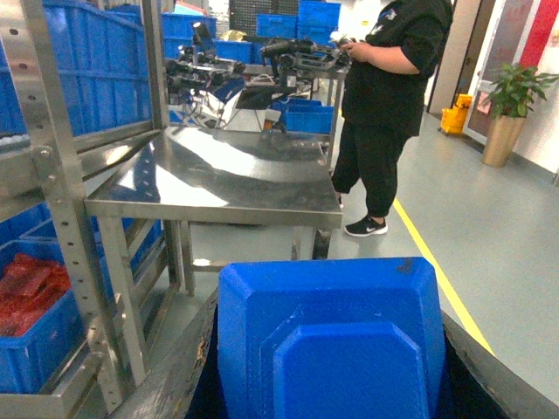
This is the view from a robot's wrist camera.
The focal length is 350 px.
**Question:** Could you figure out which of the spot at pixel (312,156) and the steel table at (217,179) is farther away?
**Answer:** the spot at pixel (312,156)

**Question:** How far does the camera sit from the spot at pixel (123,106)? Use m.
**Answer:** approx. 1.114 m

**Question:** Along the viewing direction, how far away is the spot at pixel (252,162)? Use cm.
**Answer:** approx. 100.3 cm

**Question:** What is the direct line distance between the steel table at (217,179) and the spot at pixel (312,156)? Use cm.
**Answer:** approx. 33.2 cm

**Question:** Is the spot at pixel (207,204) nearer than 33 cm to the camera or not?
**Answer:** no

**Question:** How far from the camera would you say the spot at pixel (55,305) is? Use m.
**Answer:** approx. 0.847 m

